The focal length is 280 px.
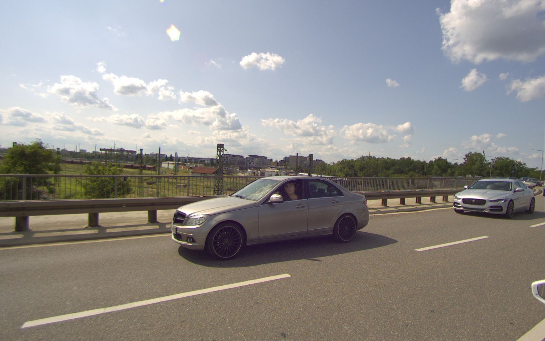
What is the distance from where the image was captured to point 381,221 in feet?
28.7

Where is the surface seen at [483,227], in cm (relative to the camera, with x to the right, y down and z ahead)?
(597, 151, 797)

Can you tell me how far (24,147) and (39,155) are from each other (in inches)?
64.8

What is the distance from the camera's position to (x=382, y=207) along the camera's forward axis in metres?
11.4

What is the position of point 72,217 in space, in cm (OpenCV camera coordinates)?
(-535, 114, 739)

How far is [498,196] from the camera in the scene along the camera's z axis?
10533mm

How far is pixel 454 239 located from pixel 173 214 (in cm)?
735

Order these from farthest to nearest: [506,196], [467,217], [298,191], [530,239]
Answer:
[506,196] > [467,217] > [530,239] > [298,191]

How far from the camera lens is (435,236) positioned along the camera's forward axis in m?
6.55

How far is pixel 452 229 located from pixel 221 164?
55.5 feet

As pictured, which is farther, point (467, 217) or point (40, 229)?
point (467, 217)

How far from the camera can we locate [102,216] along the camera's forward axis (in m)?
7.55

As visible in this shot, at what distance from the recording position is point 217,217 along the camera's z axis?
511 cm

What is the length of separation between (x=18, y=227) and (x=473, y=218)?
12.8 m

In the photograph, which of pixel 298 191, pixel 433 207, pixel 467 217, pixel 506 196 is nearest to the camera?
pixel 298 191

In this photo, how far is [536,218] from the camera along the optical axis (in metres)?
9.58

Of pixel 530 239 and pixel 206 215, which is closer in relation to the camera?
pixel 206 215

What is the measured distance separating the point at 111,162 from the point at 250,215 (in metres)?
21.9

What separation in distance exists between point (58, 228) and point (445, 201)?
15.6 m

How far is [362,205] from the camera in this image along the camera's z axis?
6.42 meters

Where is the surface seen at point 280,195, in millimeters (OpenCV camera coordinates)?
(108, 438, 5483)

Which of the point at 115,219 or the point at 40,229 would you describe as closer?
the point at 40,229

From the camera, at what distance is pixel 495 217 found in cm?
985
